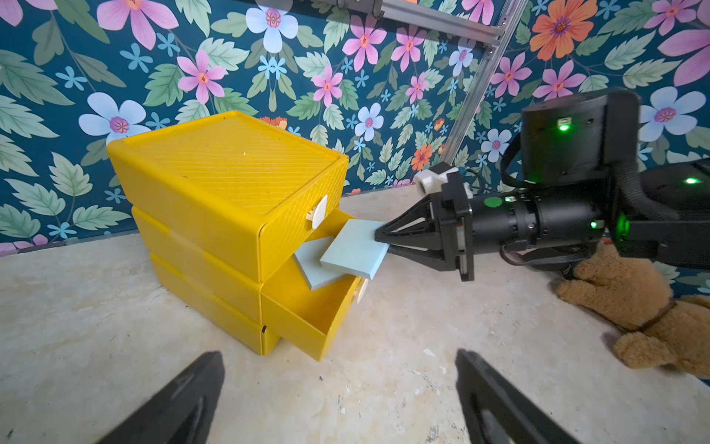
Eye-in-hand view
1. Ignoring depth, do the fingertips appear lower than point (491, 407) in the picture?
No.
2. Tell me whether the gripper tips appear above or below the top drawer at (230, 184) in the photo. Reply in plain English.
In the photo, the gripper tips are below the top drawer at (230, 184).
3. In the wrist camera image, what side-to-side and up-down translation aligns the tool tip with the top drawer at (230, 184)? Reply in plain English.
0.115 metres left and 0.008 metres up, roughly.
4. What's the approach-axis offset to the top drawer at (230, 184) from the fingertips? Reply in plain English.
About 0.179 metres.
